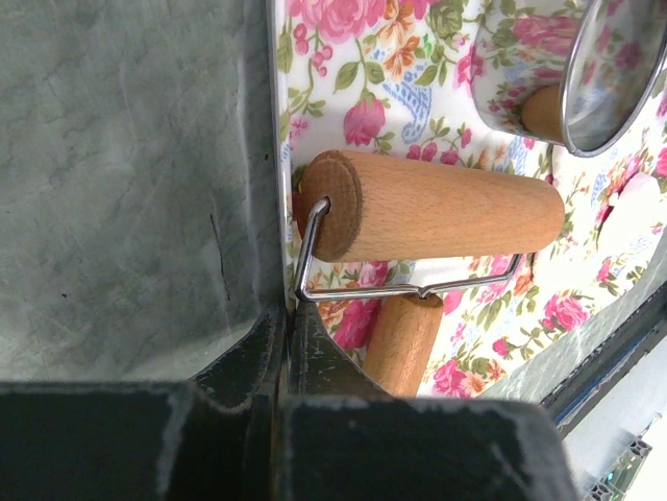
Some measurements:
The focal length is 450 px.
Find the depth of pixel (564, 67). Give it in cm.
13.1 cm
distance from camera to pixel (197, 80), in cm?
10.6 cm
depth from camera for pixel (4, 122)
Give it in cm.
8.7 cm
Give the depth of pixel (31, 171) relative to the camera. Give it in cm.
9.3 cm
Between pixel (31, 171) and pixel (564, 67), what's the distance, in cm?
14.1 cm
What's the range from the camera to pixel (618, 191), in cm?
26.8 cm
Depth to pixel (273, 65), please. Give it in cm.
11.2 cm
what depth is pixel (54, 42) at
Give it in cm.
8.6 cm
